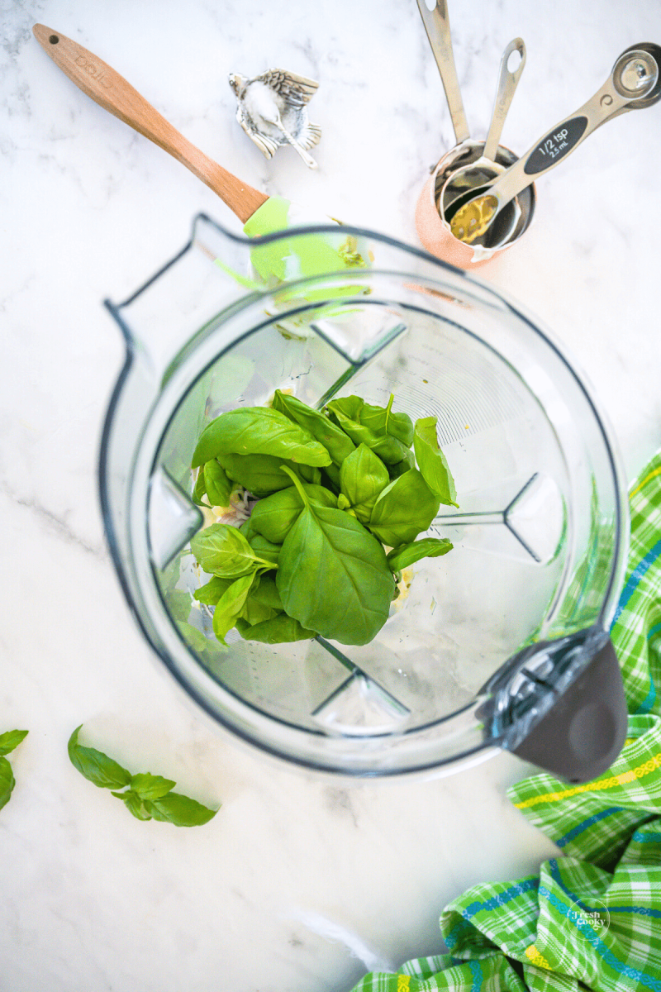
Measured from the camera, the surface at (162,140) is 20in away.
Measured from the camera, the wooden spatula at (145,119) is 20in away.
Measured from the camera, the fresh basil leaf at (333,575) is 15in away.
